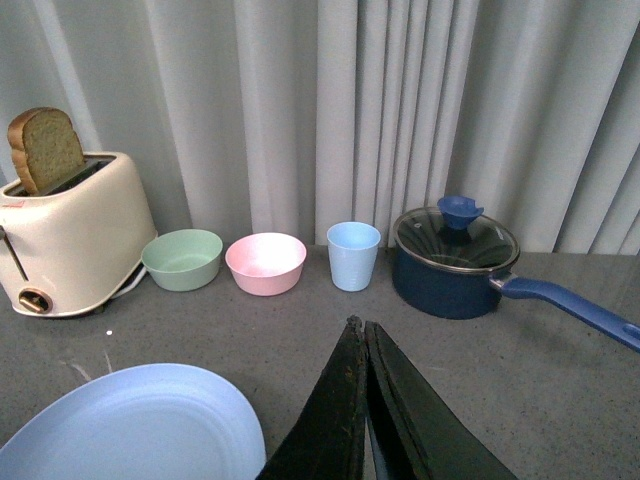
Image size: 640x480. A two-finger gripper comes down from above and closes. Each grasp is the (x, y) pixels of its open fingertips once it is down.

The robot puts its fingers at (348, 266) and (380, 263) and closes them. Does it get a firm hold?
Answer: No

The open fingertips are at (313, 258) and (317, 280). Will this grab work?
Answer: No

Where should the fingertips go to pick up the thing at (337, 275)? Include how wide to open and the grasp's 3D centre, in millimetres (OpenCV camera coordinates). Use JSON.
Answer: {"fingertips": [[319, 260], [383, 266]], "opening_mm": 89, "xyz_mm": [43, 25, 550]}

